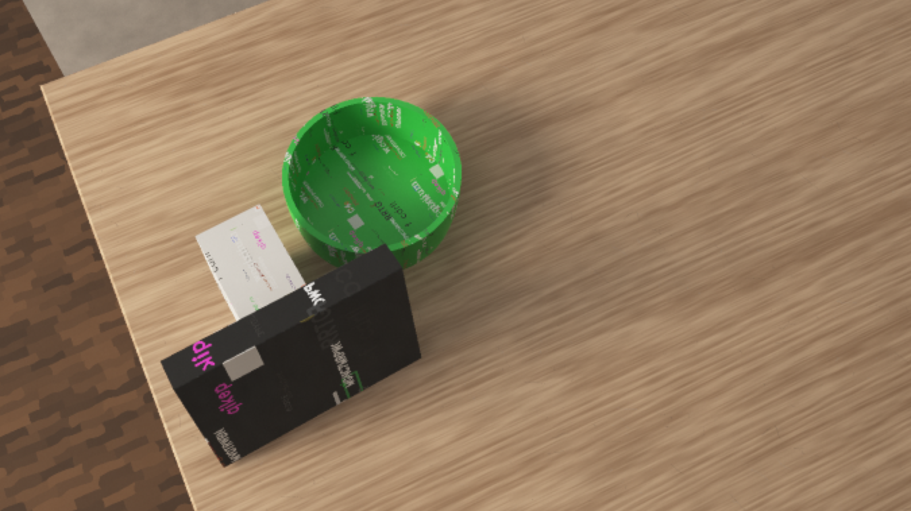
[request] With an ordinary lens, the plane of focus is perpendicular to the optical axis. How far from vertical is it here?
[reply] about 65°
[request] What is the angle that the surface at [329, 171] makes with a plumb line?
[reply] about 90°
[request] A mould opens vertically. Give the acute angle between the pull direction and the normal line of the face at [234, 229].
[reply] about 0°
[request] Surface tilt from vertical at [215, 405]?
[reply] about 11°
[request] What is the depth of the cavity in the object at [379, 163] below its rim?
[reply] about 4.2 centimeters
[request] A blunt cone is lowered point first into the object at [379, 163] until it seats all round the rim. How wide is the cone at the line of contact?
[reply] about 12.2 centimeters
